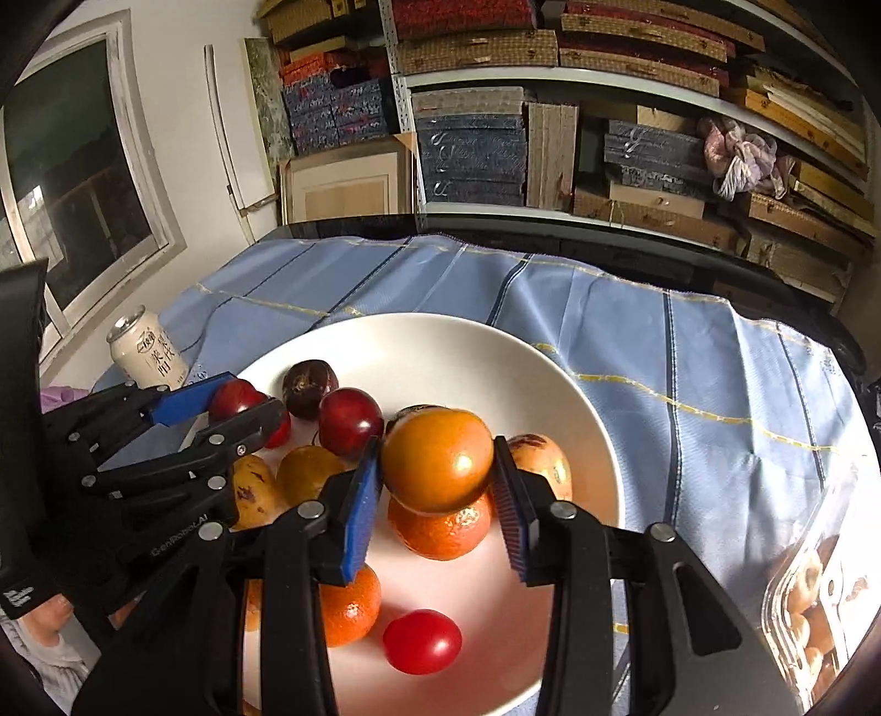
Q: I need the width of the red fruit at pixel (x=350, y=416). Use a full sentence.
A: The real-world width of the red fruit at pixel (x=350, y=416) is close to 36 mm.
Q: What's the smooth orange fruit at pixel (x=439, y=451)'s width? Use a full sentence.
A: A grasp on the smooth orange fruit at pixel (x=439, y=451) requires a jaw opening of about 35 mm.
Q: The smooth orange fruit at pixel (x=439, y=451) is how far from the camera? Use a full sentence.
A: The depth of the smooth orange fruit at pixel (x=439, y=451) is 98 mm.
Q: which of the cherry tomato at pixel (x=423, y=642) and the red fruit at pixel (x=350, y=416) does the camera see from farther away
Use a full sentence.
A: Seen from the camera, of the cherry tomato at pixel (x=423, y=642) and the red fruit at pixel (x=350, y=416) the further one is the red fruit.
